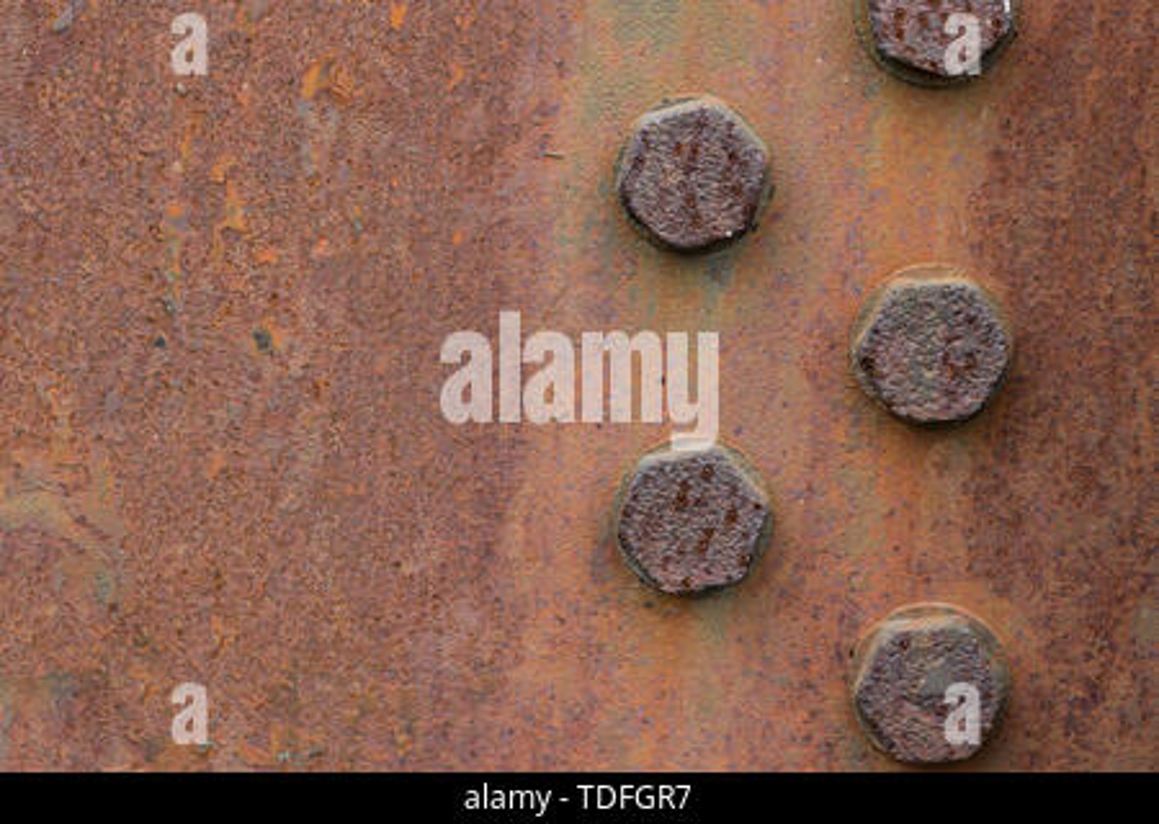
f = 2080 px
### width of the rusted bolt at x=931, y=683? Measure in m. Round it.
Approx. 0.03 m.

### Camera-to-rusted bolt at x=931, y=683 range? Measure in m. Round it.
Approx. 0.45 m.

